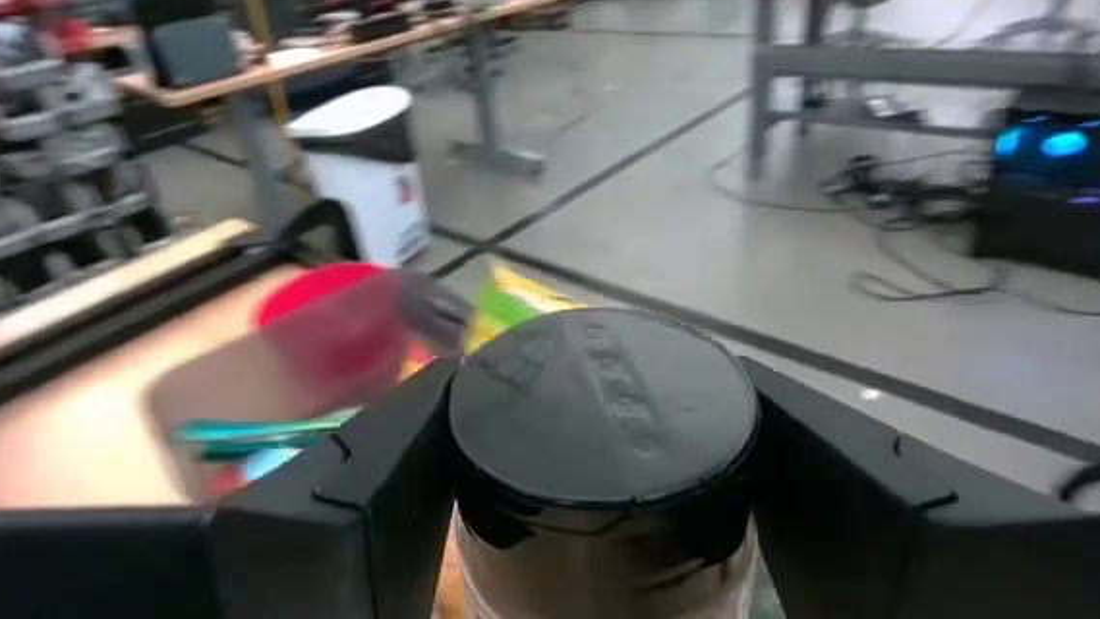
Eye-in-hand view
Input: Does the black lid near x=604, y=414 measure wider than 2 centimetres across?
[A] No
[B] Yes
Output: B
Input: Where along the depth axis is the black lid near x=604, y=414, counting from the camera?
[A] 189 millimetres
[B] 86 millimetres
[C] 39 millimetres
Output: B
